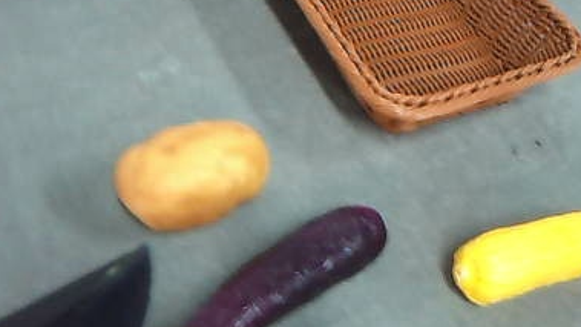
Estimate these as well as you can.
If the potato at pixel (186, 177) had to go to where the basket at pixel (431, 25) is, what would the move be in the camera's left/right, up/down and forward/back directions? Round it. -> 15 centimeters to the right, 12 centimeters up, 21 centimeters forward
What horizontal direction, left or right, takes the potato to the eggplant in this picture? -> Right
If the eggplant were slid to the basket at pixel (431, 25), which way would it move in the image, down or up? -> Up
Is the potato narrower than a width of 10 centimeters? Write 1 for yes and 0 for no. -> 1
